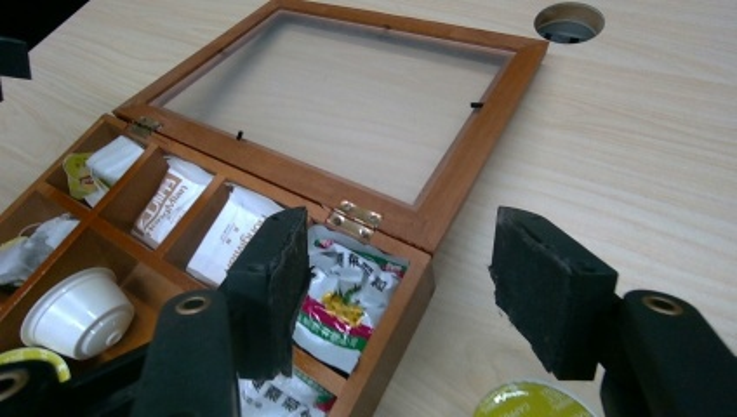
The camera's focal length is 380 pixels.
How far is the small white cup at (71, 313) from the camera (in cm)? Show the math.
True span: about 4.5 cm
Opposite edges: (54, 287), (98, 354)
Apparent span = sqrt((98 - 54)^2 + (354 - 287)^2) = 80 px
Distance from the camera = focal length * true span / apparent span = 380 * 4.5 / 80 = 21.4 cm
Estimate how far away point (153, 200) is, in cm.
24.1
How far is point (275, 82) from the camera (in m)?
0.328
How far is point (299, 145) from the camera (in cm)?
28.7
